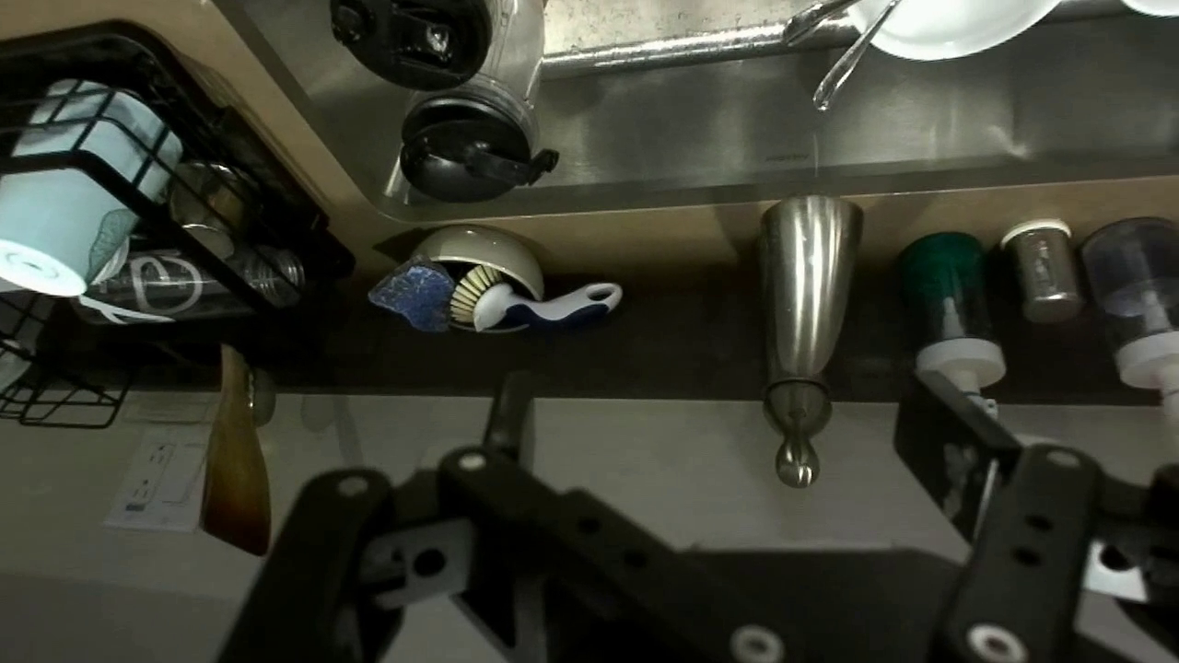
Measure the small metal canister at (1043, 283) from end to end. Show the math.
Physical size ≈ 7.9 cm
Edges: (1032, 221), (1051, 322)
Size in the image = √((1051 - 1032)² + (322 - 221)²) = 103 px
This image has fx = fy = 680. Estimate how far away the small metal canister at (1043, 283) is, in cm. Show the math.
Depth = focal length × physical size / size in the image = 680 × 7.9 / 103 = 52.2 cm
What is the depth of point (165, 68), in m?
0.46
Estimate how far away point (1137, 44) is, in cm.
53.0
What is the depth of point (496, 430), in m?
0.13
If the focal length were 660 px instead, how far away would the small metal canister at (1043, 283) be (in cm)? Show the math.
Depth = focal length × physical size / size in the image = 660 × 7.9 / 103 = 50.6 cm
